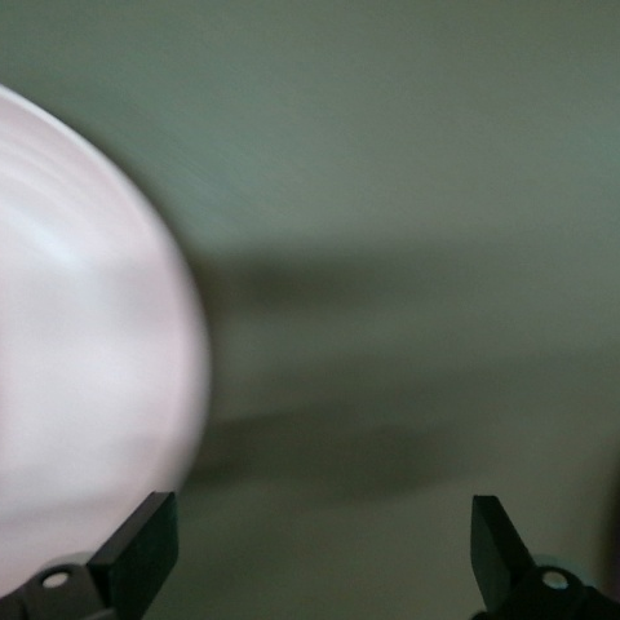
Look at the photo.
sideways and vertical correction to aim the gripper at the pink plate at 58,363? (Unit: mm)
left 108 millimeters, up 40 millimeters
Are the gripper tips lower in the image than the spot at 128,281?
yes
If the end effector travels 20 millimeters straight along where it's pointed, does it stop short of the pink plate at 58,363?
yes
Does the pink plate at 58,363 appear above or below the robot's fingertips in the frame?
above
